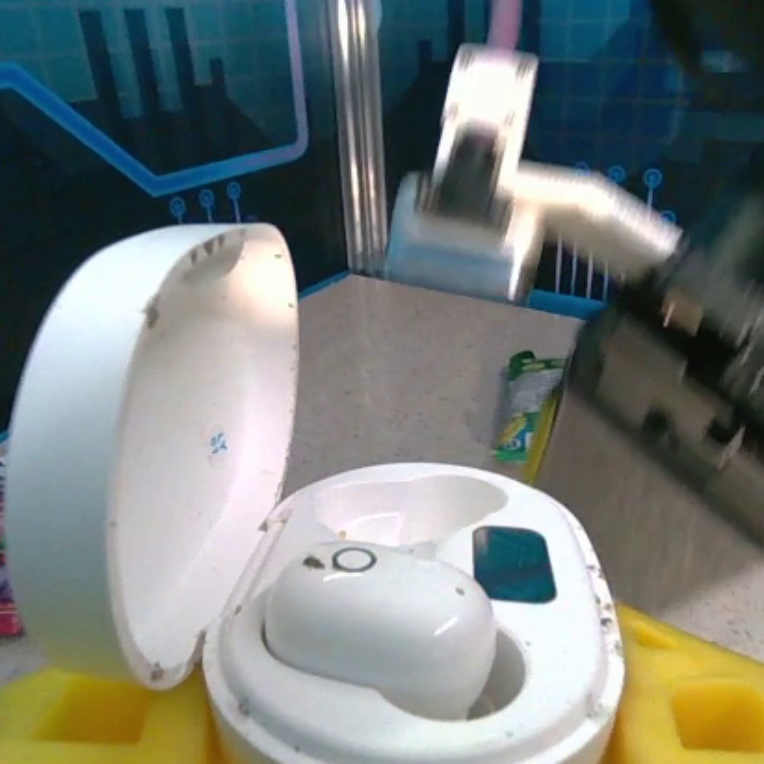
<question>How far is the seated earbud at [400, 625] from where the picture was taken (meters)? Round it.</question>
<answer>about 0.06 meters</answer>
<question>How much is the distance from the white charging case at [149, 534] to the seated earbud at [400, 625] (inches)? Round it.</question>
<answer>about 1 inch</answer>
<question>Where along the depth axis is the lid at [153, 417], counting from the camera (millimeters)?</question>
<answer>about 65 millimeters</answer>
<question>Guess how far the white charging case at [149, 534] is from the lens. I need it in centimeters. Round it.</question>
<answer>about 6 centimeters</answer>
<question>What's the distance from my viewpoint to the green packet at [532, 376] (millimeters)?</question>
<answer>about 562 millimeters</answer>
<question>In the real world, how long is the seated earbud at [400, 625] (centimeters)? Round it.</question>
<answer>about 2 centimeters</answer>
